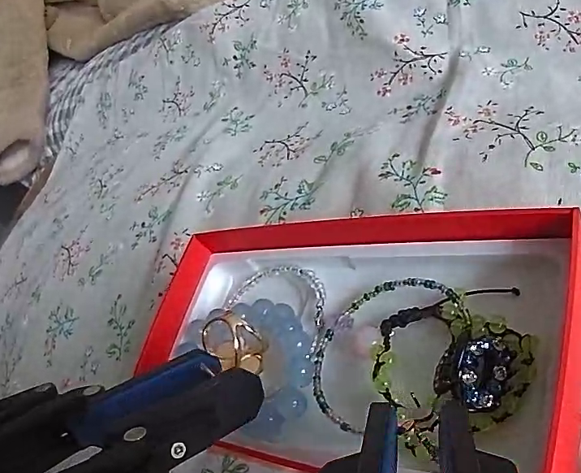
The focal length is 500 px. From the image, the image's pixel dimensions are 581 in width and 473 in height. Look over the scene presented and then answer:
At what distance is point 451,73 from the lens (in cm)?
31.7

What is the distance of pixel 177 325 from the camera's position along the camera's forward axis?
0.763 feet

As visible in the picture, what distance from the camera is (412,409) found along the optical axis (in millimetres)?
145

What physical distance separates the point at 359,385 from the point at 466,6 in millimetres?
294

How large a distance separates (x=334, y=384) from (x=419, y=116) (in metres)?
0.196

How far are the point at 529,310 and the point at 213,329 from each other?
0.122 m

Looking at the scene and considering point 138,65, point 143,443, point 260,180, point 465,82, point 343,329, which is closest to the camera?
point 143,443

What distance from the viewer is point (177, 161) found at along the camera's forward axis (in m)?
0.426

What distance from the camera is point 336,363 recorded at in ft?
0.574

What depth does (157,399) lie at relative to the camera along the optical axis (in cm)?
16.2

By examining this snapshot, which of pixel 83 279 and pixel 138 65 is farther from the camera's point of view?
pixel 138 65

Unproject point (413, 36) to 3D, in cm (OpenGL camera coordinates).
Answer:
(8.4, 15.1, -34.7)

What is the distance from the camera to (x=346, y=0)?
384 mm

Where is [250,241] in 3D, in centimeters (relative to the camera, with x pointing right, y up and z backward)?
(-1.8, -0.2, -22.9)

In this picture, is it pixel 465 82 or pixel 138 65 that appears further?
pixel 138 65

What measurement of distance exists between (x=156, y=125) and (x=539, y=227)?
0.456 m

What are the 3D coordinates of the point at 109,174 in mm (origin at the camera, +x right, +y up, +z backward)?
(-187, 65, -486)

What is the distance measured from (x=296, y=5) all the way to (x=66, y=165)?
387 millimetres

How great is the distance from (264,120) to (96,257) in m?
0.176

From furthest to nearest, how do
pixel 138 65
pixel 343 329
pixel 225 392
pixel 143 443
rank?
1. pixel 138 65
2. pixel 343 329
3. pixel 225 392
4. pixel 143 443

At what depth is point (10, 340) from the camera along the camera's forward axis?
413 mm

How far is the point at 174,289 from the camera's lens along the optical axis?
0.235 m

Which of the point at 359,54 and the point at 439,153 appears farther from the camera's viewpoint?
the point at 359,54
